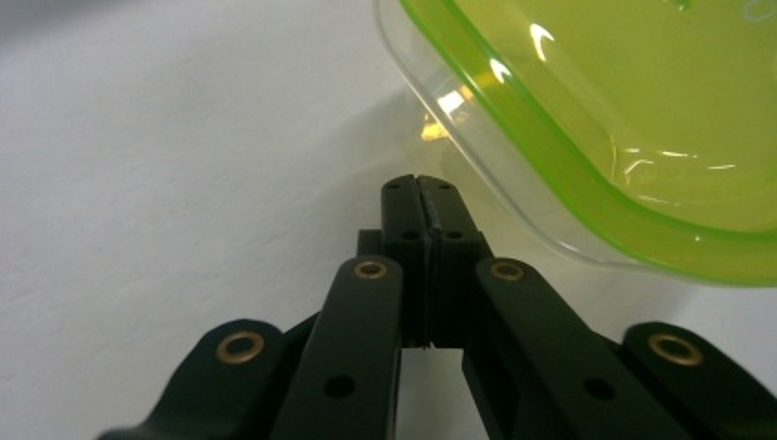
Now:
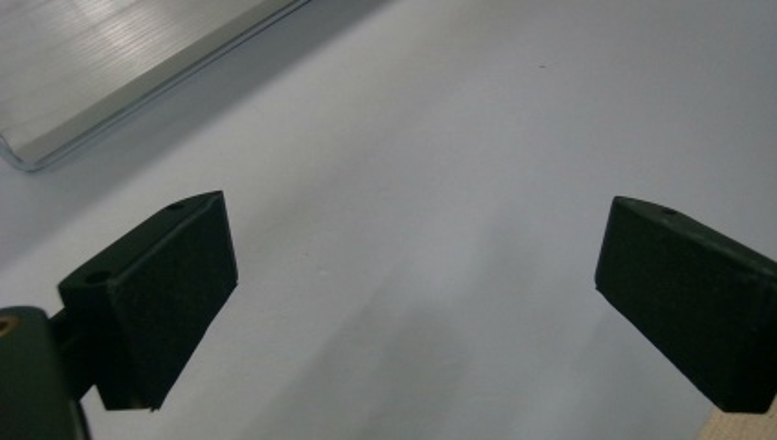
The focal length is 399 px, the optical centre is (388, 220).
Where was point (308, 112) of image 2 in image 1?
out of view
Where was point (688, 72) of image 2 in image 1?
out of view
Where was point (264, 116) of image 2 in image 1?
out of view
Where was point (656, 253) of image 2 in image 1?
on the gripper
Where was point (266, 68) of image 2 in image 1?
out of view
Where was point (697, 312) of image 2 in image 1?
on the gripper
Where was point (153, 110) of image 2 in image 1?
out of view
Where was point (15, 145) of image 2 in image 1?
out of view
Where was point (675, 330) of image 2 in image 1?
on the gripper
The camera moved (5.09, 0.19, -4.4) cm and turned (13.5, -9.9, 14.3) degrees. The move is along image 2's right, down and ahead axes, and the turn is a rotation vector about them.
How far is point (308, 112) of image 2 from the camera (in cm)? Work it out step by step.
In image 1: out of view, so can't triangulate
Depth by eye ≈ 19.7 cm
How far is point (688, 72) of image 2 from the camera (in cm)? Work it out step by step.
In image 1: out of view, so can't triangulate
Depth by eye ≈ 19.3 cm
